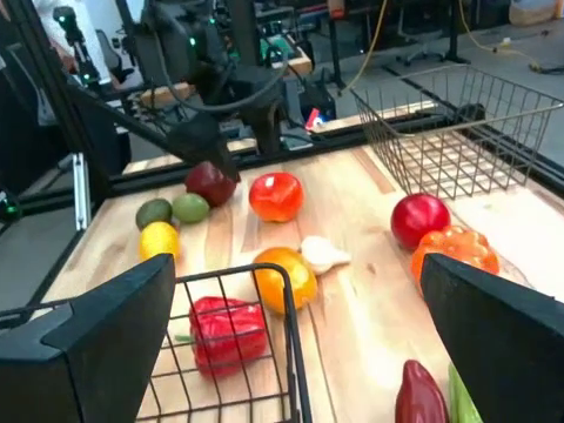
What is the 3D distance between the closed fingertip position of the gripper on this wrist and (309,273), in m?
0.304

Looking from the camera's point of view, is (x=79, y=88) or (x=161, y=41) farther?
(x=79, y=88)

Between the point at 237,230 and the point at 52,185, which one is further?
the point at 52,185

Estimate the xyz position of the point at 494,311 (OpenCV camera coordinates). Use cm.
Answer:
(4.4, 2.1, 8.0)

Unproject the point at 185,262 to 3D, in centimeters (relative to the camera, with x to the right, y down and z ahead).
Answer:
(-13.7, 7.2, 53.6)

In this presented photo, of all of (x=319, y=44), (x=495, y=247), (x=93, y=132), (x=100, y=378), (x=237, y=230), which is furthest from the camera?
(x=319, y=44)

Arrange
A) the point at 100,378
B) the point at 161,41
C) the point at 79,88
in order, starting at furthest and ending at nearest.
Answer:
the point at 79,88 → the point at 161,41 → the point at 100,378

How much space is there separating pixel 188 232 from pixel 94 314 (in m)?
0.551

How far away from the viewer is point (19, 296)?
1.964 metres

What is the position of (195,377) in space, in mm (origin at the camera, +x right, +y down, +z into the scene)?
(-84, 161, 368)

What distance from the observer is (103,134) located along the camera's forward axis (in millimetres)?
799

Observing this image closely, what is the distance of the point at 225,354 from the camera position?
0.338 meters

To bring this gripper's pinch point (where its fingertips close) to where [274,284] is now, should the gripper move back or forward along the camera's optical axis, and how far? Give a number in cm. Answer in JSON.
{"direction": "forward", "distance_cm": 28.5}

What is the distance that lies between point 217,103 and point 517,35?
16.989ft

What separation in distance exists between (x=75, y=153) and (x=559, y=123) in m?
2.895

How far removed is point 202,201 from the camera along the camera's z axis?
0.615m

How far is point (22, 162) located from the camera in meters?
3.152

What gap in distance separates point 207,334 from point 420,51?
4.513 meters

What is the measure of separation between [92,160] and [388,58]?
4064 millimetres

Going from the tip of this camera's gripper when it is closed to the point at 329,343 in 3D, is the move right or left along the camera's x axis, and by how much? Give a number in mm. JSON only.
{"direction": "right", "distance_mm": 39}

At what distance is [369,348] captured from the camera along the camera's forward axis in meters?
0.365

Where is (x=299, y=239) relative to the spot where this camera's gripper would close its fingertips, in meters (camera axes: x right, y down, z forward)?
(0.016, 0.021, 0.428)

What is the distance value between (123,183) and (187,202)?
260 millimetres

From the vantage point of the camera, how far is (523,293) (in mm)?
80

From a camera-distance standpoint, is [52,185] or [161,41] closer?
[161,41]

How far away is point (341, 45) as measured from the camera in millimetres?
4122

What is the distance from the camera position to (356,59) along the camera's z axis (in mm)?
4175
